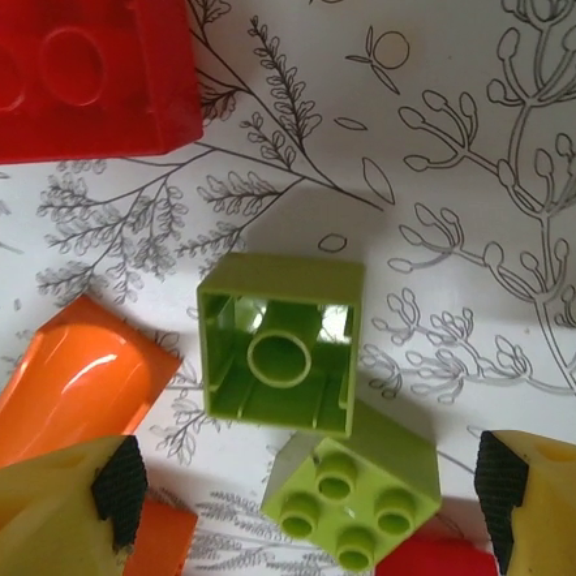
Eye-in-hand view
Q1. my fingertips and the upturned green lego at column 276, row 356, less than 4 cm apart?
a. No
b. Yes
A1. b

